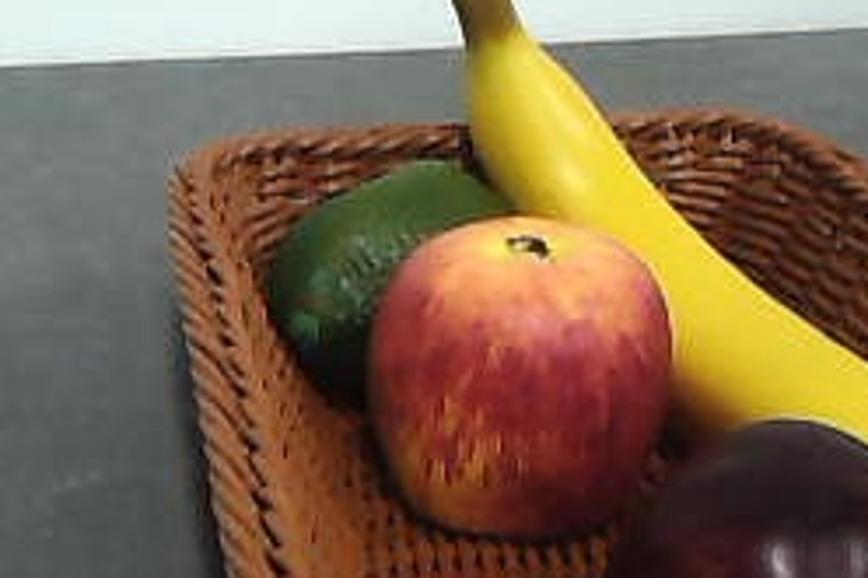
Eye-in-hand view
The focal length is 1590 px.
Input: Any idea how wide the red-orange apple-like fruit @ (519, 338) is, in m? Return JSON.
Output: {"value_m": 0.066}
Input: How far is the red-orange apple-like fruit @ (519, 338) from where the picture was taken, in m? Return JSON.
Output: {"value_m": 0.341}
Input: The banana — depth, in m? Return JSON.
Output: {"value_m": 0.370}
